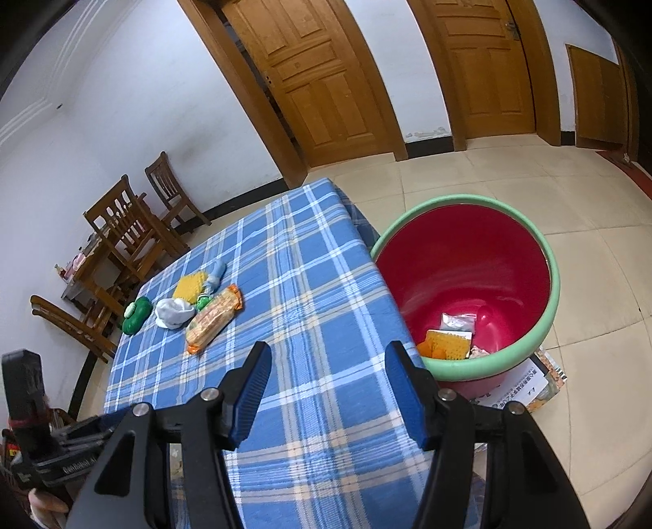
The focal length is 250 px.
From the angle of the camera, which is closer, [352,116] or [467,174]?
[467,174]

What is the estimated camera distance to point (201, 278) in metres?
0.380

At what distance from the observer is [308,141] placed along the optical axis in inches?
75.35

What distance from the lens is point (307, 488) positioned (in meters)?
0.139

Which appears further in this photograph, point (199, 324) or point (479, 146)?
point (479, 146)

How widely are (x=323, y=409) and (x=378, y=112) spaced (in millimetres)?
1947

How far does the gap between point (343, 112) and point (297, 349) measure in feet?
6.444

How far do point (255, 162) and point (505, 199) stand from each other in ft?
5.923

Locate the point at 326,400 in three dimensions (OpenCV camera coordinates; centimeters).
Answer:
(0.0, 9.4, 18.5)

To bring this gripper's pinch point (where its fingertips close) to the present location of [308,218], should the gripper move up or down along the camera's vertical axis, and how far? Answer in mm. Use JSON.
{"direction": "up", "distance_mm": 138}

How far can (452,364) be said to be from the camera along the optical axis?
7.03 inches

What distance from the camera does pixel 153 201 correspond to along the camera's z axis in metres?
2.211

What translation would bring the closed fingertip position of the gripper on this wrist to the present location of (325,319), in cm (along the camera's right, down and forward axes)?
(-0.2, -0.1, 11.1)

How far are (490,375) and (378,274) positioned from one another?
0.147 meters

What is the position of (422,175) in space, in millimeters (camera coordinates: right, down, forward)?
(598, -674, 1383)

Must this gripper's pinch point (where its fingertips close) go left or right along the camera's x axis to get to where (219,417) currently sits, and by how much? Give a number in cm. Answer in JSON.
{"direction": "left", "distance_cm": 3.7}

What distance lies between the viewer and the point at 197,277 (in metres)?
0.386

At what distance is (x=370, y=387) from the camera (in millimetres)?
178

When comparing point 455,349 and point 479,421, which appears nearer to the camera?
point 479,421

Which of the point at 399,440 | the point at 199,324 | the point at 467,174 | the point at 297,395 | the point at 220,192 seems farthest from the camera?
the point at 220,192

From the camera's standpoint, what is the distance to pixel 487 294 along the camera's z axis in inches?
15.51

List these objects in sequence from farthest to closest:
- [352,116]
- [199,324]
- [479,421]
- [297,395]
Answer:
1. [352,116]
2. [199,324]
3. [297,395]
4. [479,421]

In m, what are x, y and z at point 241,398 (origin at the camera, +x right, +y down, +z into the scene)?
(-0.030, 0.041, 0.077)

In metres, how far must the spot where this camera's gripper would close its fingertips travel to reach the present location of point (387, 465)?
0.096

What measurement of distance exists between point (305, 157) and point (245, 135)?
0.605 meters

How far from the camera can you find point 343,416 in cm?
17.0

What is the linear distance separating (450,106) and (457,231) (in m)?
1.539
